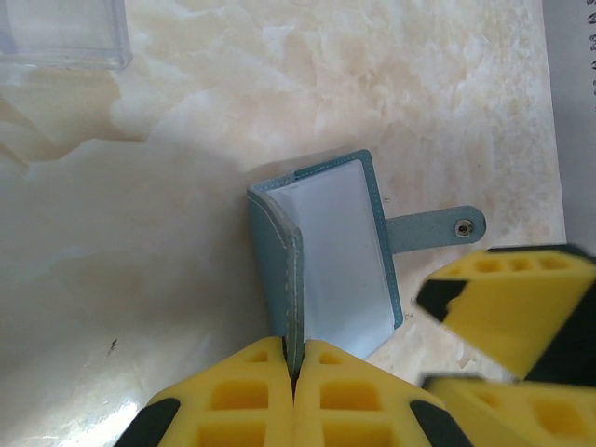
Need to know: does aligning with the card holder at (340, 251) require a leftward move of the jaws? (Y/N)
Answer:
N
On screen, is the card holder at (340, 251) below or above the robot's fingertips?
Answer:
above
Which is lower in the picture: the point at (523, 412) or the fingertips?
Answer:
the point at (523, 412)
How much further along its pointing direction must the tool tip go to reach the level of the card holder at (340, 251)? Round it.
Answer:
7 cm
